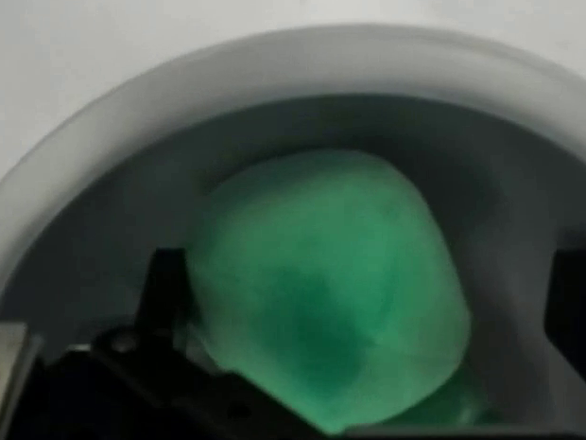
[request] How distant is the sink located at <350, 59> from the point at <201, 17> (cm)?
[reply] 2.5 centimeters
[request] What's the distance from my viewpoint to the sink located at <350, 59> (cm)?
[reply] 11.4 centimeters
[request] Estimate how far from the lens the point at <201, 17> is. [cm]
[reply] 11.2 centimeters
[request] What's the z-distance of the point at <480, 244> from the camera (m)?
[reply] 0.140 meters
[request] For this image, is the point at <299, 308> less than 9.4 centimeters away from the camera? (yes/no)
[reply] No
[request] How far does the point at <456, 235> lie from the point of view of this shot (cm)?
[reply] 14.0 centimeters
